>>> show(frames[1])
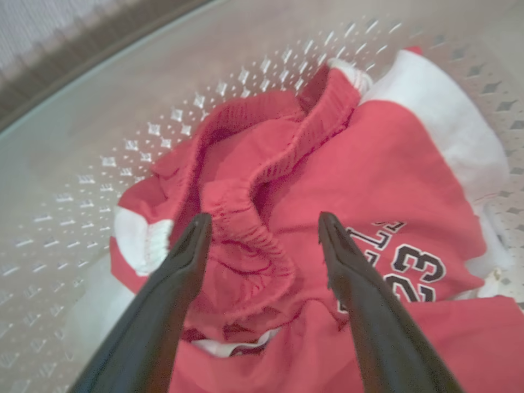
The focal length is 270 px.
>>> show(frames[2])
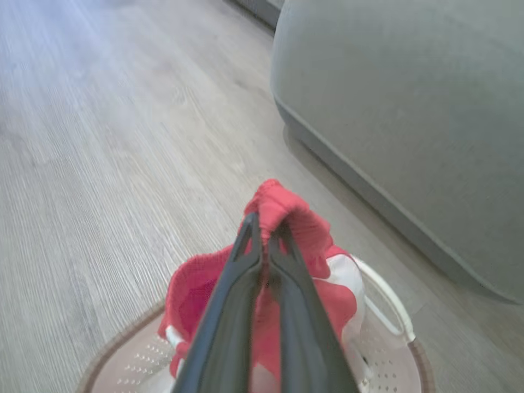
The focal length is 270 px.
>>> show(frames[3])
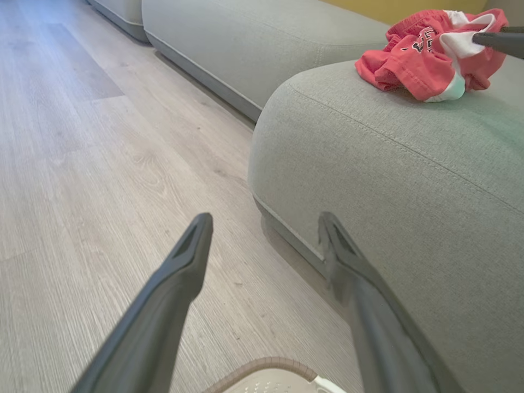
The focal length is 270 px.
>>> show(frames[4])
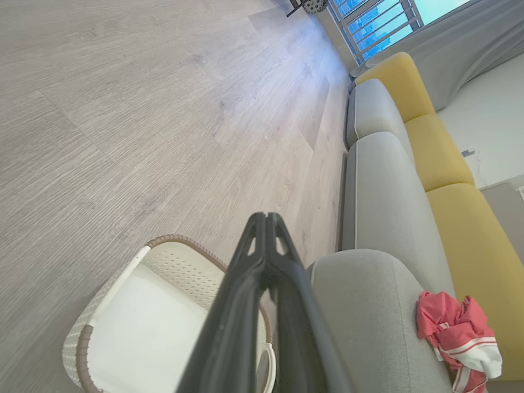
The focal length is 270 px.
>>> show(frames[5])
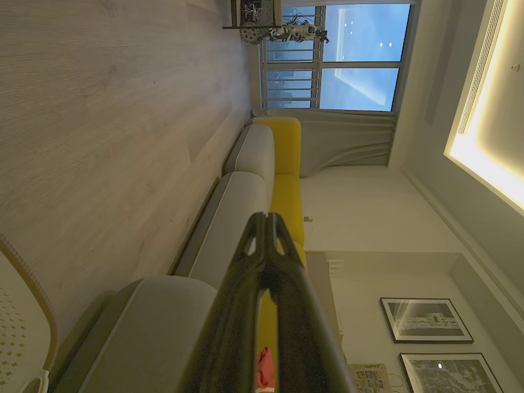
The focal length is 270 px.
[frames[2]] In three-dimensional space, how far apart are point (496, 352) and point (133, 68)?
100cm.
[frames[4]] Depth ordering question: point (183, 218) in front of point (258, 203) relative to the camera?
Yep.
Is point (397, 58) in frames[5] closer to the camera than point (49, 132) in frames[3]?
Nope.
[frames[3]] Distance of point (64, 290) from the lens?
48cm.
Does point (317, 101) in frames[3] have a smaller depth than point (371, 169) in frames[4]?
Yep.
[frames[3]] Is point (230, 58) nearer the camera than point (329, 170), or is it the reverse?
Point (329, 170).
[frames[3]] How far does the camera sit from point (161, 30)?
121cm.
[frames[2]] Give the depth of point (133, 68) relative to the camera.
72cm.
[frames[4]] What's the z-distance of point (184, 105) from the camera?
77cm.
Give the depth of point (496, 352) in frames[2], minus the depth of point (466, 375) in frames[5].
-144cm.
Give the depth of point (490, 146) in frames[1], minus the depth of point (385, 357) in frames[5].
-184cm.
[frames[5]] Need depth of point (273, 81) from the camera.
383cm.
